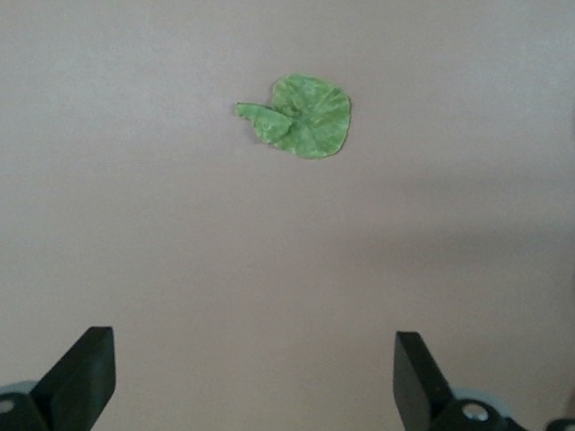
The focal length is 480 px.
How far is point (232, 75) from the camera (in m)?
0.621
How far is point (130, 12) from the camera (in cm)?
61.5
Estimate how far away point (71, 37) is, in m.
0.620
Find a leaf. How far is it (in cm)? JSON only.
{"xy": [304, 123], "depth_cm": 62.0}
